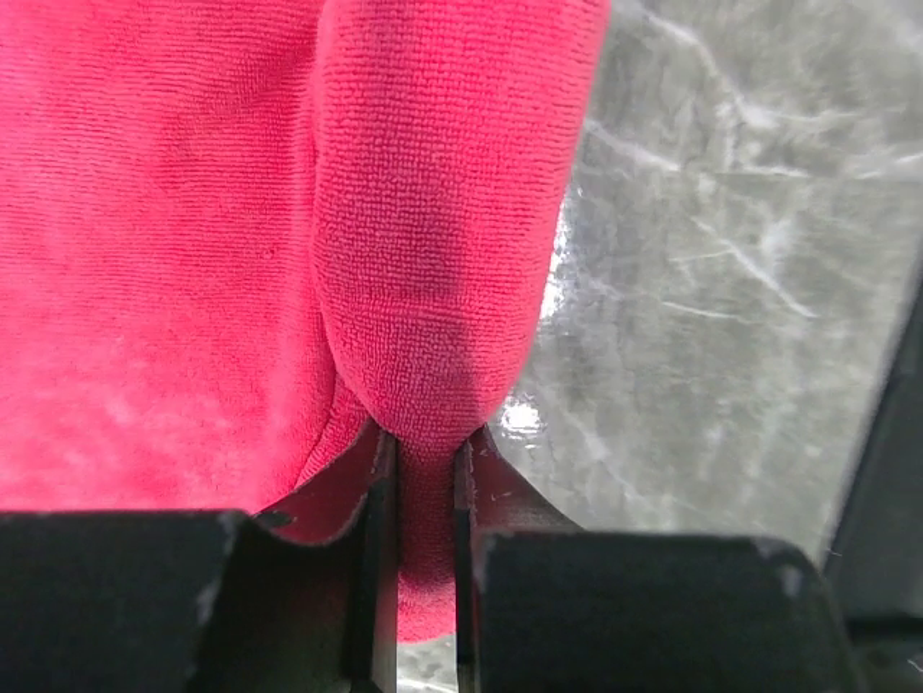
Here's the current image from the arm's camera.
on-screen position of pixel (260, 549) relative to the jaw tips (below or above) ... below
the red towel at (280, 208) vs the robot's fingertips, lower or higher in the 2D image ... higher
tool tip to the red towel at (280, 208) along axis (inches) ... 1.3
